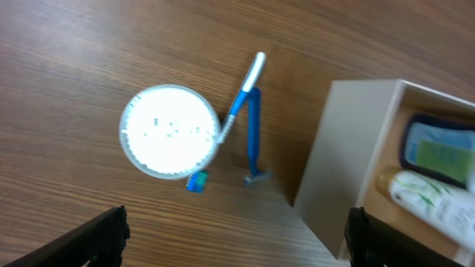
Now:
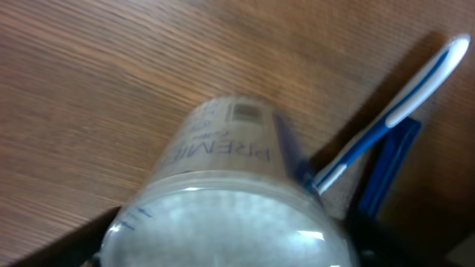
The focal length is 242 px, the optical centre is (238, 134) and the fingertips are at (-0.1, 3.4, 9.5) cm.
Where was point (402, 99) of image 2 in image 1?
[246, 78]
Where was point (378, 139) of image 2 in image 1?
[243, 98]
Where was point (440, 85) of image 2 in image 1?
[260, 71]
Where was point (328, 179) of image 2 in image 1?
[225, 125]
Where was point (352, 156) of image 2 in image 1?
[234, 109]
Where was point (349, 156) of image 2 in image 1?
[232, 109]
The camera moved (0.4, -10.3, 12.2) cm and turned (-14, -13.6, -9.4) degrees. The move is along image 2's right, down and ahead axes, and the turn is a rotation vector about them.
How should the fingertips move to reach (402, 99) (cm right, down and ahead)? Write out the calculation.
In image 1: (246, 78)
Lens distortion: small
Without the rotation = (246, 78) rotated by (14, 13.6, 9.4) degrees = (325, 14)
Parallax in y = 14 - 99 = -85 px
Pixels from centre = 14 - 134 = -120 px
Depth = (focal length * move down - pixels from centre * move ahead) / parallax = (242 * (-10.3) - (-120) * 12.2) / (-85) = (-2492.6 - (-1464)) / (-85) = -1028.6 / (-85) = 12.1 cm
Right of the camera = (x - centre x) * depth / focal length = (402 - 238) * 12.1 / 242 = 8.2 cm
Down from the camera = (y - centre y) * depth / focal length = (99 - 134) * 12.1 / 242 = -1.8 cm
From the fingertips = (right, down, depth) - fingertips = (8.2, -1.8, 12.1) - (-0.1, 3.4, 9.5) = (8.3, -5.2, 2.6) cm
Is that point where the fingertips would close? no
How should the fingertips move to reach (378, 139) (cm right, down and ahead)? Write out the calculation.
In image 1: (243, 98)
Lens distortion: small
Without the rotation = (243, 98) rotated by (14, 13.6, 9.4) degrees = (316, 38)
Parallax in y = 38 - 139 = -101 px
Pixels from centre = 38 - 134 = -96 px
Depth = (focal length * move down - pixels from centre * move ahead) / parallax = (242 * (-10.3) - (-96) * 12.2) / (-101) = (-2492.6 - (-1171.2)) / (-101) = -1321.4 / (-101) = 13.1 cm
Right of the camera = (x - centre x) * depth / focal length = (378 - 238) * 13.1 / 242 = 7.6 cm
Down from the camera = (y - centre y) * depth / focal length = (139 - 134) * 13.1 / 242 = 0.3 cm
From the fingertips = (right, down, depth) - fingertips = (7.6, 0.3, 13.1) - (-0.1, 3.4, 9.5) = (7.7, -3.1, 3.6) cm
Is that point where the fingertips would close? no
